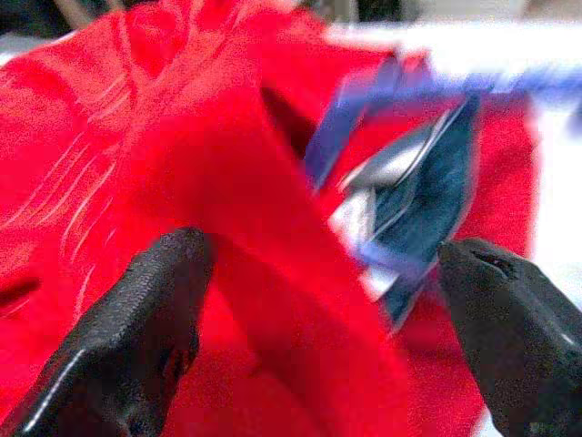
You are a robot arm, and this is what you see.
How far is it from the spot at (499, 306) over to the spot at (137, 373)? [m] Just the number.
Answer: 0.069
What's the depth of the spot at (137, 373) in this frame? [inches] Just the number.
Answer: 2.4
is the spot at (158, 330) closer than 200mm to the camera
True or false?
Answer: True.
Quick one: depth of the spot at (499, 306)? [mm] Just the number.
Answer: 72
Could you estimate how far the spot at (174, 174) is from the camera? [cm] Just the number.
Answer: 10.0
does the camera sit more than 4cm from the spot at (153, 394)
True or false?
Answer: True.
